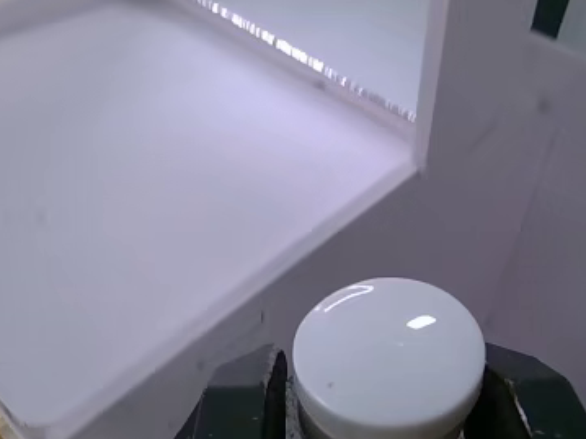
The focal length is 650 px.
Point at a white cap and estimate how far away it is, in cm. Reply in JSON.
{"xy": [389, 351], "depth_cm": 8.5}
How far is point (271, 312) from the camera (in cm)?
14.4
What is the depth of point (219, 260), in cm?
15.3
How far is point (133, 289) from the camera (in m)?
0.147
